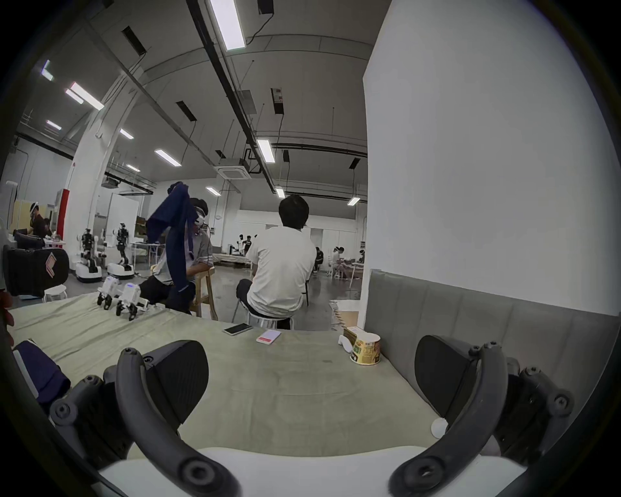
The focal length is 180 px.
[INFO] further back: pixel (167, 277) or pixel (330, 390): Pixel (167, 277)
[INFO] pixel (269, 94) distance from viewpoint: 4.03 meters
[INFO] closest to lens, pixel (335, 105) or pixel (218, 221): Pixel (335, 105)
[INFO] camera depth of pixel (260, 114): 4.93 meters
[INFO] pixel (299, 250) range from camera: 1.20 meters
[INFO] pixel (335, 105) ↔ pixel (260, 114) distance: 2.49 meters
